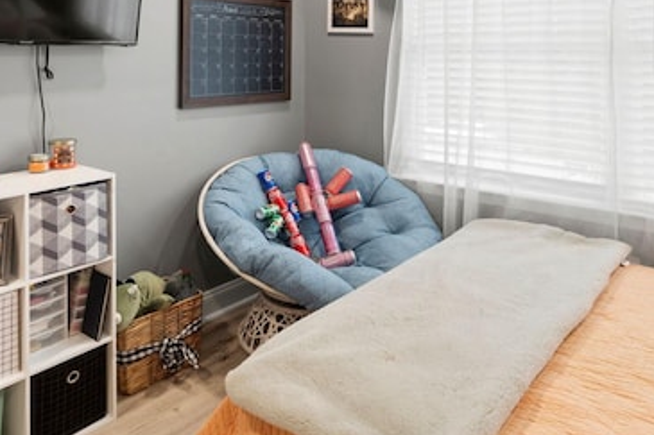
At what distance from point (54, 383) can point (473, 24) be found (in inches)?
93.5

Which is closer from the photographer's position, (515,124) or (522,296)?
(522,296)

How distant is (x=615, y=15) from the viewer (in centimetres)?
259

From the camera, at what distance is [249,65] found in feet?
11.2

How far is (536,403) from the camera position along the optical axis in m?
1.56

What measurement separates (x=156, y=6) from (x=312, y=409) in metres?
2.19

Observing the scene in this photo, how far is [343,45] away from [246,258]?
155 cm

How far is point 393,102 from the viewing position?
3397 millimetres

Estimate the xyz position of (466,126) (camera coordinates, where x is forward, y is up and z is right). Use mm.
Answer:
(3112, 451, 682)

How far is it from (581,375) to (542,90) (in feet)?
5.12

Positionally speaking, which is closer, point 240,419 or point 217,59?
point 240,419

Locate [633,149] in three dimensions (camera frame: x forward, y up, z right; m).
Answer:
(2.67, 0.29, 1.27)

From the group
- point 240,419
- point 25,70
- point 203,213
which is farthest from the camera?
point 203,213

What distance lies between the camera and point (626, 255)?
2543 mm

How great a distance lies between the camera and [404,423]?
4.56ft

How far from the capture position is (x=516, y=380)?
1557mm

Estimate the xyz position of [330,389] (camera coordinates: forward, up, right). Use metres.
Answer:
(1.51, -0.40, 0.01)

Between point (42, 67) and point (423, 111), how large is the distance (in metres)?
1.84

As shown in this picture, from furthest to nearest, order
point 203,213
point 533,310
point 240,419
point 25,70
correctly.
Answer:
point 203,213 → point 25,70 → point 533,310 → point 240,419

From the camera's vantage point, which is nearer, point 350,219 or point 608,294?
point 608,294

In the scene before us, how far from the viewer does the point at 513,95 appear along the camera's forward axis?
2.96 metres

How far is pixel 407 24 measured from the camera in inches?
127

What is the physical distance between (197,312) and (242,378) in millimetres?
1432
